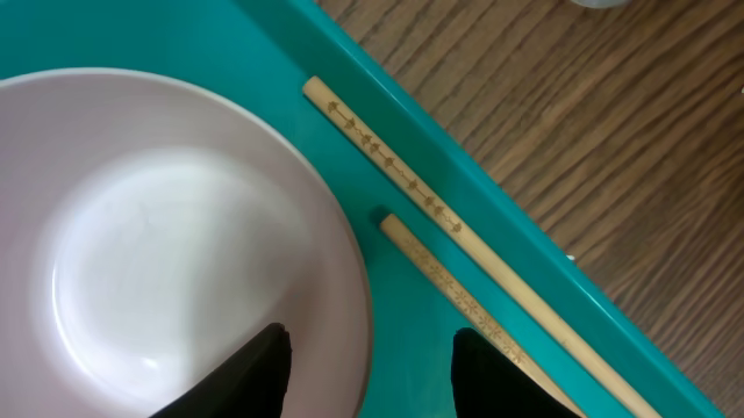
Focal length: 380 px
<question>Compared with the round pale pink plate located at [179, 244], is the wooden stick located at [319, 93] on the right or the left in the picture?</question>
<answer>right</answer>
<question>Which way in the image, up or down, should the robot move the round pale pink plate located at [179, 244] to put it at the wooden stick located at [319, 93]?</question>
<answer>up</answer>
